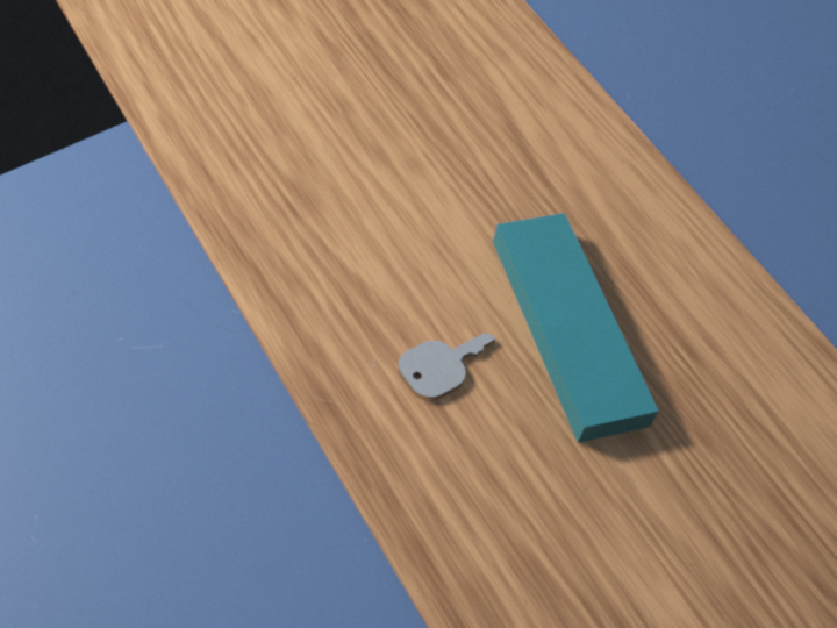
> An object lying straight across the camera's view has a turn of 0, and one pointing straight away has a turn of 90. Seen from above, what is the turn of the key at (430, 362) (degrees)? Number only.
34
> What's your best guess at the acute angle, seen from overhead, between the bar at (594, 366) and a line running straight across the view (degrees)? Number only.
73
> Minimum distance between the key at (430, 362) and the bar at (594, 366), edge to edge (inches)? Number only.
0.7
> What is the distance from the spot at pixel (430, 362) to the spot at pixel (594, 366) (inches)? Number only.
2.8
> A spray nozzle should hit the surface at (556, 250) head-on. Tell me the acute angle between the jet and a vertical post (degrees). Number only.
0
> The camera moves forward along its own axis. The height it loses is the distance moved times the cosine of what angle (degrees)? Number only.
36
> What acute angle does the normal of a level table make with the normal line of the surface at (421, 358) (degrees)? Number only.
0
